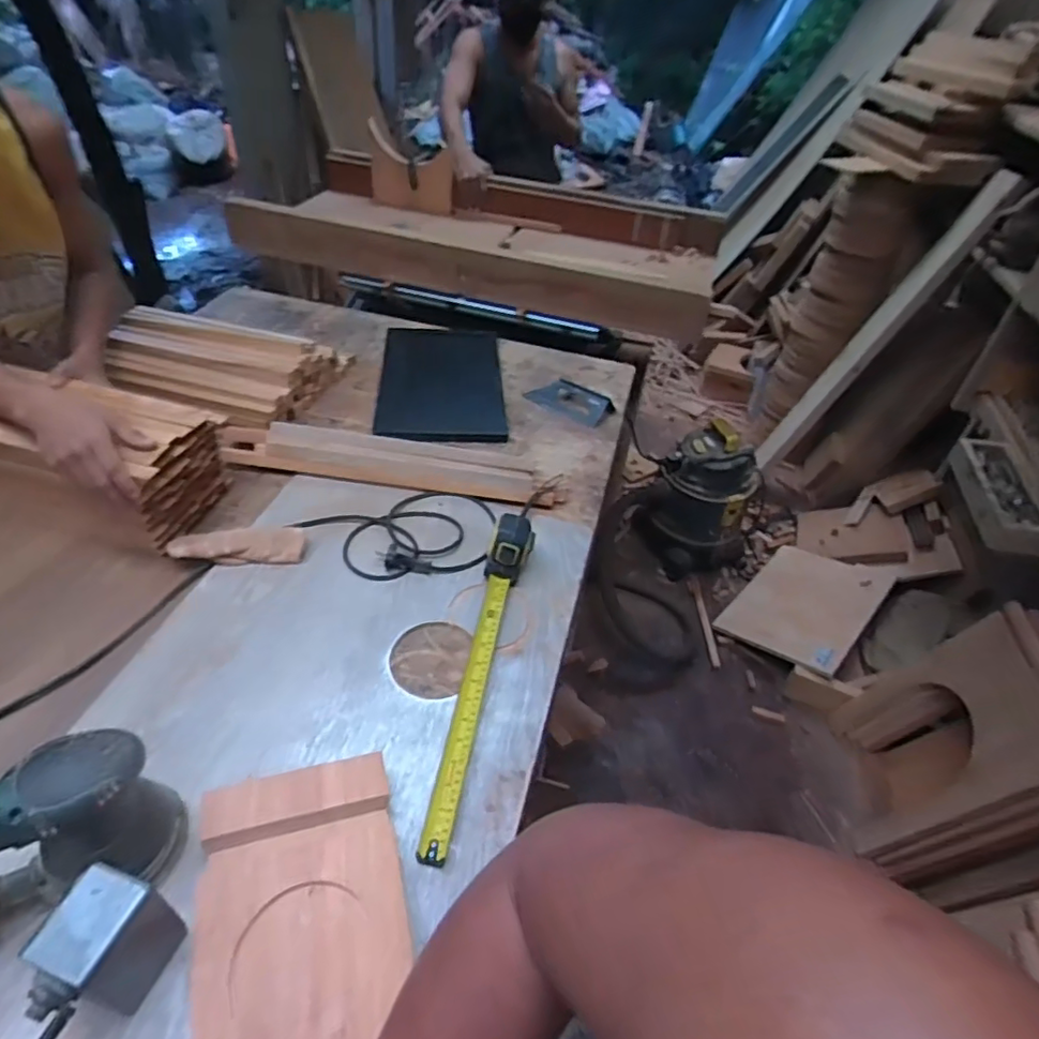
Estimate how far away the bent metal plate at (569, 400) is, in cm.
121.8
